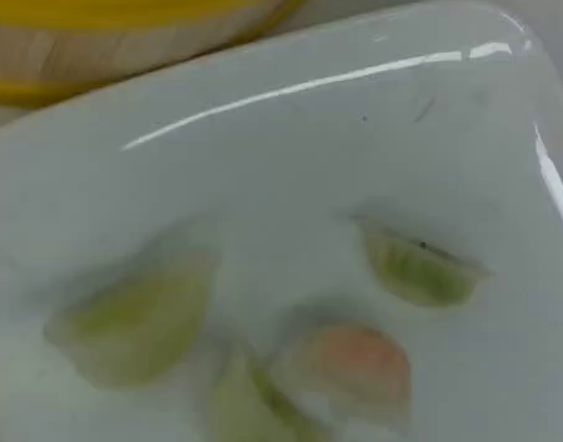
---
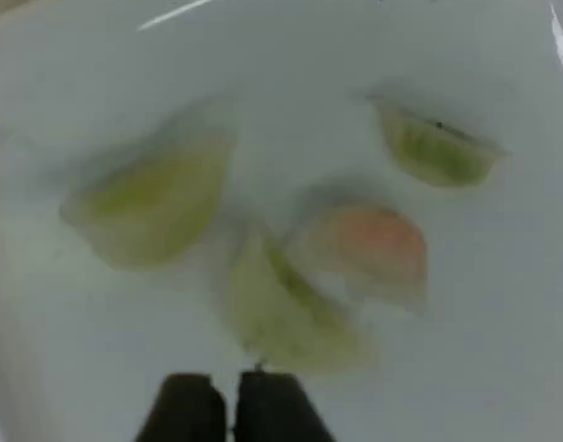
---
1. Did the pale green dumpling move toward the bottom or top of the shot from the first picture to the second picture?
Top.
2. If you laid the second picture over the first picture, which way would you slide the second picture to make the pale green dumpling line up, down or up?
Down.
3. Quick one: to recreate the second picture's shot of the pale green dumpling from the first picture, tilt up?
No.
